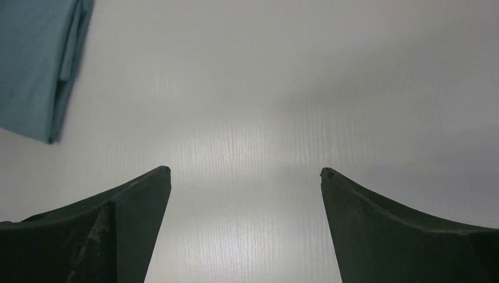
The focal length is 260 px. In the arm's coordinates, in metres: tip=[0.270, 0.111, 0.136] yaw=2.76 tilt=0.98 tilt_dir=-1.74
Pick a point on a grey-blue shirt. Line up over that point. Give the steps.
Grey-blue shirt: at (36, 65)
Going straight down, the gripper lands at: (285, 166)
Gap right in the image ≈ -0.373 m
Gap up in the image ≈ 0.150 m
Image right, in the arm's axes = (cos(yaw), sin(yaw)) = (cos(2.76), sin(2.76)) = (-0.928, 0.372)
Image up, in the arm's axes = (-sin(yaw), cos(yaw)) = (-0.372, -0.928)
Move = gap right * image right + gap up * image up = -0.373 * (-0.928, 0.372) + 0.150 * (-0.372, -0.928) = (0.290, -0.278) m
Goal = tip + move = (0.270, 0.111) + (0.290, -0.278) = (0.560, -0.167) m
Length of the move = sqrt(0.290^2 + (-0.278)^2) = 0.402 m
Lined up before the move (within 0.02 m)? 0.402 >= 0.02, so no
